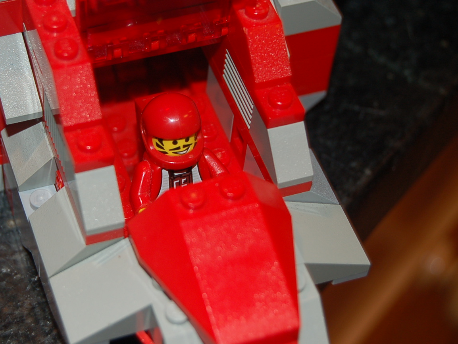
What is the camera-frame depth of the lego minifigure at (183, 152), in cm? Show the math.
Opposite edges: (133, 210), (226, 167)
Physical size across the line of sight ≈ 2.2 cm
Apparent size = sqrt((226 - 133)^2 + (210 - 167)^2) = 102 px
Focal length ≈ 1290 px
Distance = focal length * physical size / apparent size = 1290 * 2.2 / 102 = 27.8 cm
